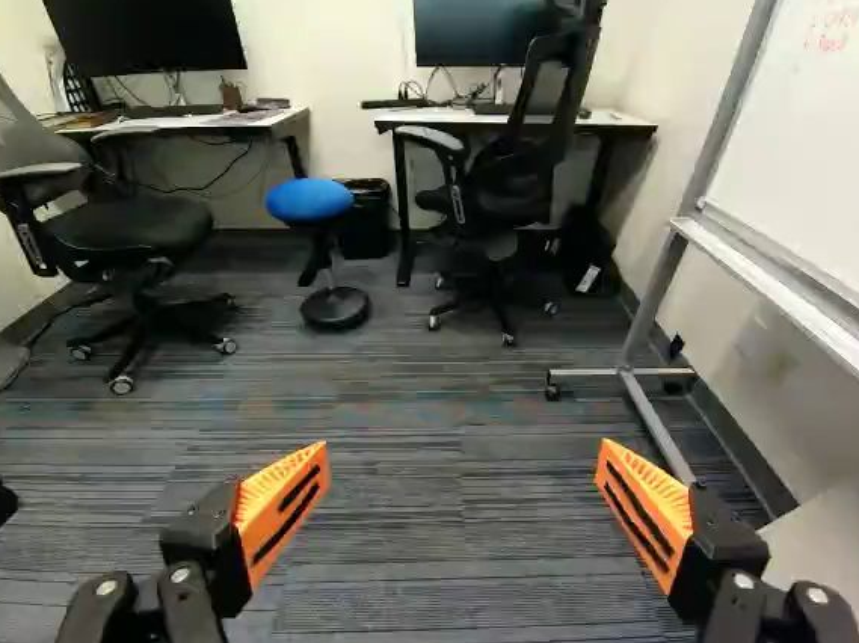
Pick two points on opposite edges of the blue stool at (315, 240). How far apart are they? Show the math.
Actual span ≈ 60.7 cm
Endpoints: (305, 179), (330, 329)
Apparent span = √((330 - 305)² + (329 - 179)²) = 152 px
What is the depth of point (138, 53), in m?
1.603
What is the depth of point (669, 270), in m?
1.046
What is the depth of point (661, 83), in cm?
153.3
